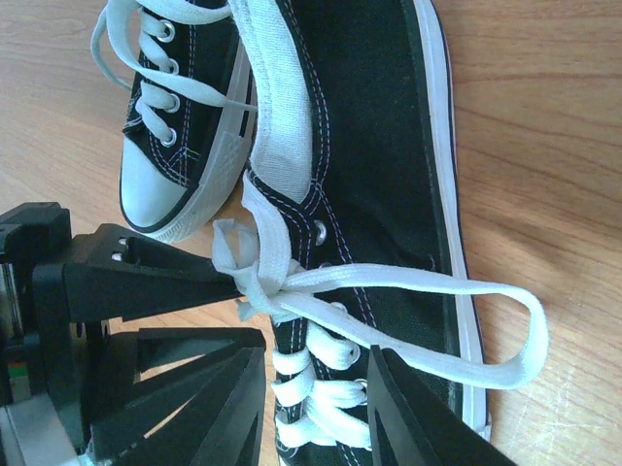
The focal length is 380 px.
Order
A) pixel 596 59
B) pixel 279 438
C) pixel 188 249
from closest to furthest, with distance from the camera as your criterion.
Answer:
pixel 596 59 < pixel 279 438 < pixel 188 249

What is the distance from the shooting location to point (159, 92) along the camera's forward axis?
0.186 m

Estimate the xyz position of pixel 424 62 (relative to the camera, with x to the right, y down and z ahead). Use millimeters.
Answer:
(37, -56, 124)

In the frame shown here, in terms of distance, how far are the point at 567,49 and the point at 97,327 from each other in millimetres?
209

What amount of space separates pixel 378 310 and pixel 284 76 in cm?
9.2

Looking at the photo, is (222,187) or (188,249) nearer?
(222,187)

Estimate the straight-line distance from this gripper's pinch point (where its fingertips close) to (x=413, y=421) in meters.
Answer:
0.040

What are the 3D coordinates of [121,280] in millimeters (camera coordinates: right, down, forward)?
(-64, 16, 127)

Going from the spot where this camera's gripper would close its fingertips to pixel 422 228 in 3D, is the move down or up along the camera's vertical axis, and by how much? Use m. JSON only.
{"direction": "up", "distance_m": 0.035}

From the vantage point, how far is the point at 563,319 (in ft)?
0.428

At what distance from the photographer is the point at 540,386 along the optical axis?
13.7 cm

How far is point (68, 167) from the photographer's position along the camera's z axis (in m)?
0.358

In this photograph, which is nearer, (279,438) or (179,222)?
(279,438)

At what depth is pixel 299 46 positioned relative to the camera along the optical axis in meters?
0.129

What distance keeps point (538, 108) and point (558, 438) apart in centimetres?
11.7

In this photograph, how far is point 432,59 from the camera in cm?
12.7

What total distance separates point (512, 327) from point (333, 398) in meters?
0.072

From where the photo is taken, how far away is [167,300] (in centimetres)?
13.6

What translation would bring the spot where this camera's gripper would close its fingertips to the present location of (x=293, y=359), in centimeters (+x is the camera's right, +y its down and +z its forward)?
(-0.8, 1.4, 4.8)

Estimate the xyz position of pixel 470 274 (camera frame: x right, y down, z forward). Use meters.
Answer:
(0.062, 0.016, 0.147)

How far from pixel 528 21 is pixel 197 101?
5.44 inches

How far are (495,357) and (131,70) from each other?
0.288 metres

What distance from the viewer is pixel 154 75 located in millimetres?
179

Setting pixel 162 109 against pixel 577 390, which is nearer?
pixel 577 390

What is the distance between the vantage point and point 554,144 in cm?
12.6

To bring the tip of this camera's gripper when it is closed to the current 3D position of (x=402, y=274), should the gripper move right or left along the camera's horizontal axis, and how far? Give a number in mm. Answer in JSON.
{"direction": "right", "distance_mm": 28}

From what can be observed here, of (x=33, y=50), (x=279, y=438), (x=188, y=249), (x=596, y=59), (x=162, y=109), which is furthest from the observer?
(x=33, y=50)
